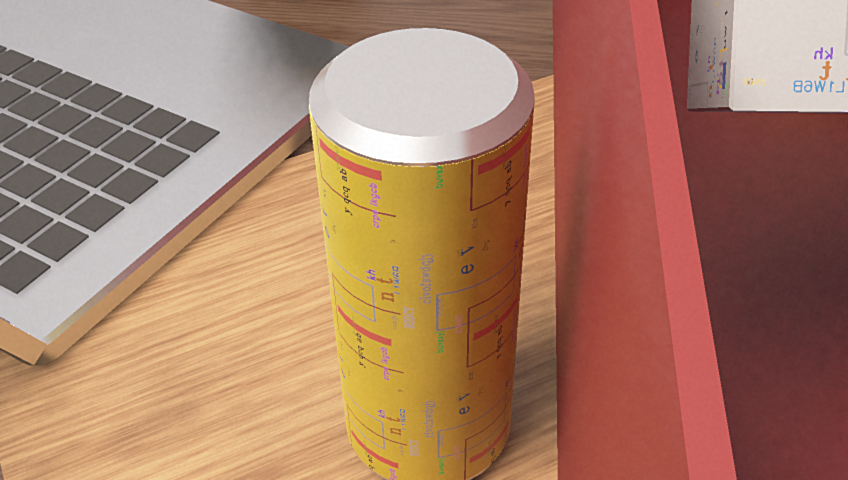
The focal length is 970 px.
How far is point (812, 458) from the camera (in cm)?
30.3
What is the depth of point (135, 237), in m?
0.369
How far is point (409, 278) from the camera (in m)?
0.234
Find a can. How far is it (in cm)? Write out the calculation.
Position in the image: (424, 244)
Endpoints: (326, 253), (522, 253)
Size in the image = 522 - 326 = 196 px
Real size ≈ 5.0 cm
Depth = focal length · real size / size in the image = 970 · 5.0 / 196 = 24.7 cm
